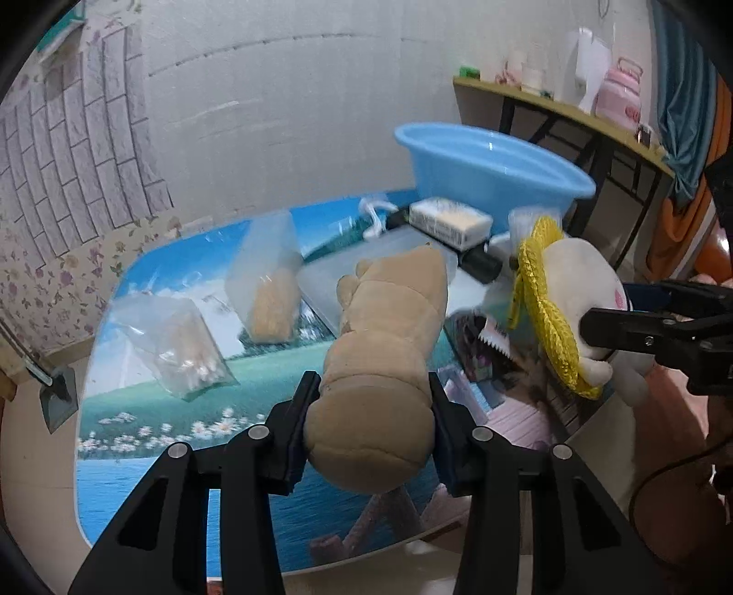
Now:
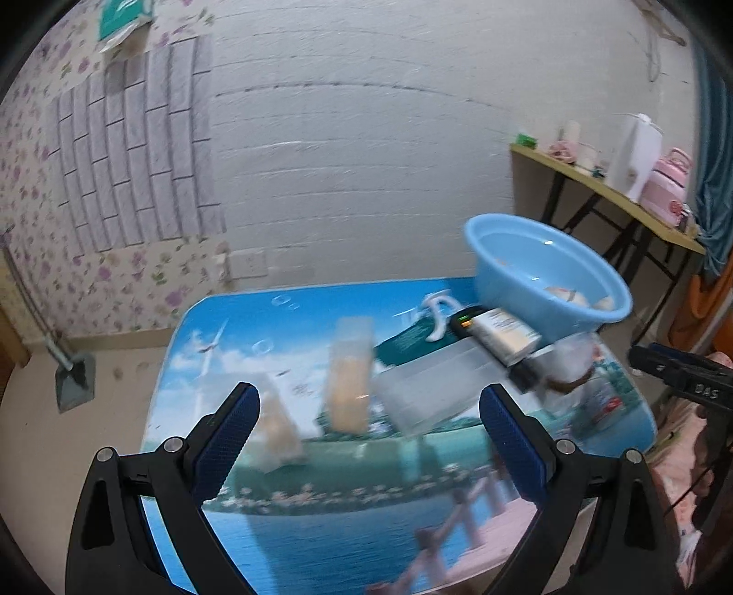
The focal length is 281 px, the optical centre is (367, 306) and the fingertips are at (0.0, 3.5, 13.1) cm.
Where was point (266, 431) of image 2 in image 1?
[182, 353]
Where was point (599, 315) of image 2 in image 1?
[553, 184]
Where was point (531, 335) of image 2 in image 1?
[480, 216]
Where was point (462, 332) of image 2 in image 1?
[402, 228]
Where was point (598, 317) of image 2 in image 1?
[553, 186]
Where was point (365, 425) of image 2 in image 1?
[291, 330]
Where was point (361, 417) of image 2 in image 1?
[283, 320]
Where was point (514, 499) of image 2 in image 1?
[496, 406]
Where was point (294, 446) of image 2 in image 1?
[211, 366]
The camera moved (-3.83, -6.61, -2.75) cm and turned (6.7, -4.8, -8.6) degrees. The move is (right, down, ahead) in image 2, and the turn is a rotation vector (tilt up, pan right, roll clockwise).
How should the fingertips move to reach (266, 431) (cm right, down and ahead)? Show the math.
Match in image 1: (182, 353)
Lens distortion: too large to triangulate
Depth ≈ 19.5 cm
Right of the camera ≈ -8.0 cm
Down from the camera ≈ 9.9 cm
Offset = (right, down, depth) − fingertips = (-8.0, 9.9, 19.5) − (0.0, 3.5, 13.1) = (-8.0, 6.4, 6.4) cm
Would closing now pinch that exact spot? no
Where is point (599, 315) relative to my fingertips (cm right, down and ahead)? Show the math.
Match in image 1: (553, 184)
Lens distortion: too large to triangulate
Depth ≈ 20.6 cm
Right of the camera ≈ 22.7 cm
Down from the camera ≈ 0.9 cm
Offset = (right, down, depth) − fingertips = (22.7, 0.9, 20.6) − (0.0, 3.5, 13.1) = (22.7, -2.6, 7.5) cm
Would closing now pinch that exact spot? no
